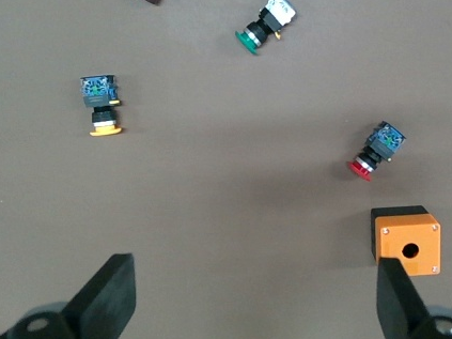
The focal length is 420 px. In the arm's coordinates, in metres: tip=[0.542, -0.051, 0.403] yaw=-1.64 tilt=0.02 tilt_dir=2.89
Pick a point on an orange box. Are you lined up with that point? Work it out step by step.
Orange box: at (406, 231)
Spot straight below the gripper: (277, 119)
Offset right in the picture ≈ 0.165 m
Offset up in the picture ≈ -0.140 m
Picture right, in the arm's axes = (cos(yaw), sin(yaw)) = (cos(-1.64), sin(-1.64)) = (-0.069, -0.998)
Picture up, in the arm's axes = (-sin(yaw), cos(yaw)) = (0.998, -0.069)
Move = offset right × picture right + offset up × picture up = 0.165 × (-0.069, -0.998) + (-0.140) × (0.998, -0.069) = (-0.151, -0.155) m
Goal = tip + move = (0.542, -0.051) + (-0.151, -0.155) = (0.391, -0.206) m
Length of the move = √((-0.151)² + (-0.155)²) = 0.216 m
Lined up (within 0.02 m)? 0.216 ≥ 0.02, so no
